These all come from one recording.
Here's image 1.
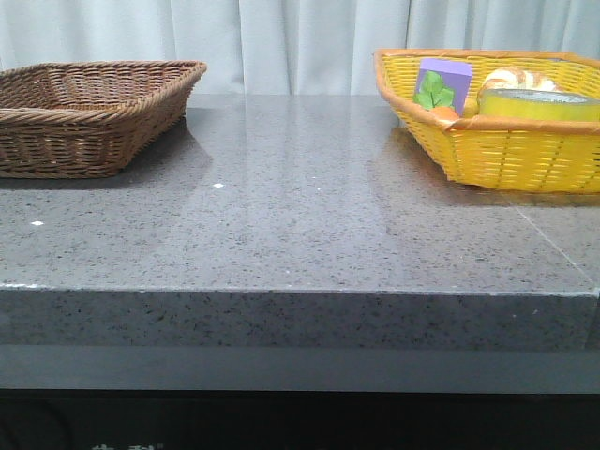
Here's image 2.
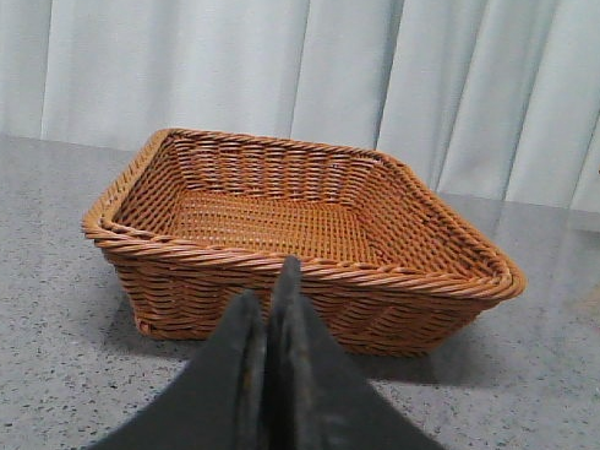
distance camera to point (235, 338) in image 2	10 cm.
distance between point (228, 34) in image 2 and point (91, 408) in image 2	56 cm.
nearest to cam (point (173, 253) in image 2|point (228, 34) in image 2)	Point (173, 253) in image 2.
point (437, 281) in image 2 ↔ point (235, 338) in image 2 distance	23 cm.
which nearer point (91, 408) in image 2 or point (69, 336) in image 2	Point (91, 408) in image 2.
